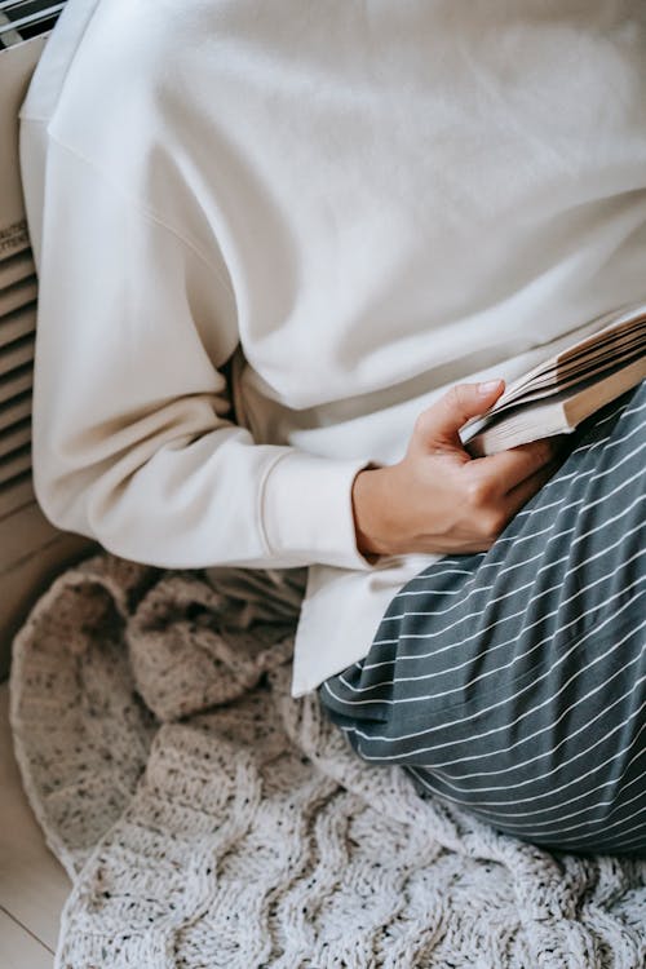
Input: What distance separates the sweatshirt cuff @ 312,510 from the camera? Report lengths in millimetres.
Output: 1275 millimetres
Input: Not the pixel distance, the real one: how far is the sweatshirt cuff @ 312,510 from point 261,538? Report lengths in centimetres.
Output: 4.7 centimetres
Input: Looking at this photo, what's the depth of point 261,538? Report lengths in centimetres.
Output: 129.6 centimetres
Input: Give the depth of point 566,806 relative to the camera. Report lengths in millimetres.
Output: 1174 millimetres
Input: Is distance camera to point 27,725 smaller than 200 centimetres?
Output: yes
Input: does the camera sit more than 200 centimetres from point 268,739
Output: no
